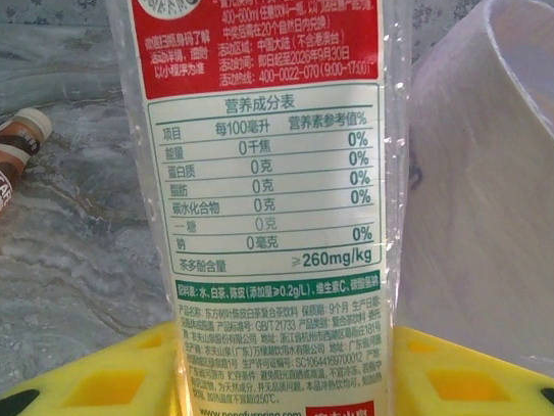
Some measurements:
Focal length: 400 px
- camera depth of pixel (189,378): 7.5 centimetres.
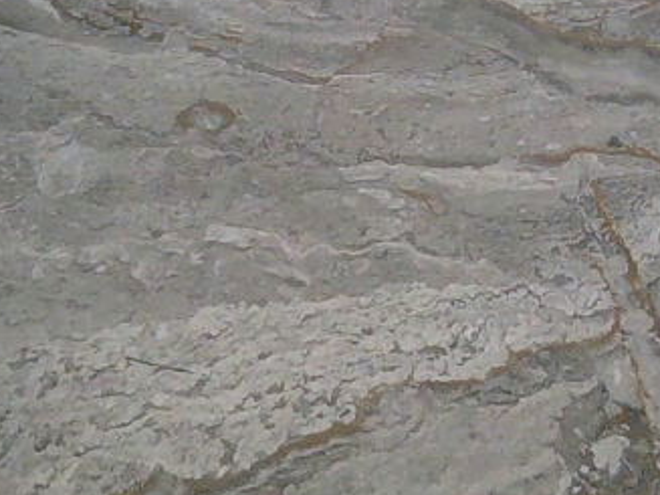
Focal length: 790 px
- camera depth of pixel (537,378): 16.0 centimetres.
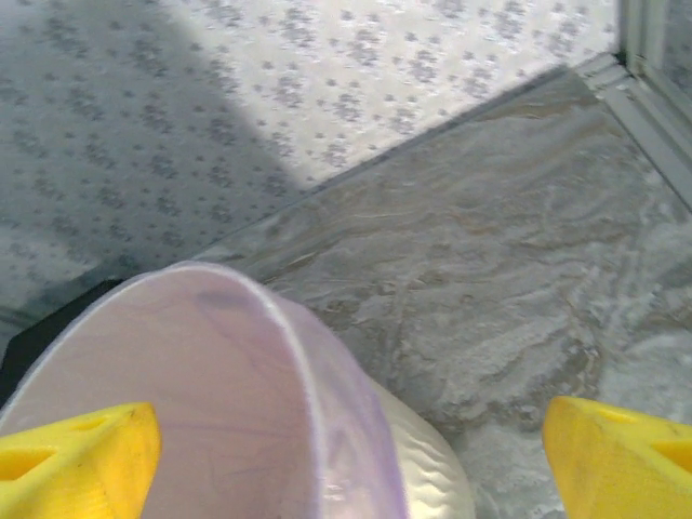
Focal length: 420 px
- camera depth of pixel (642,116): 50.5 centimetres.
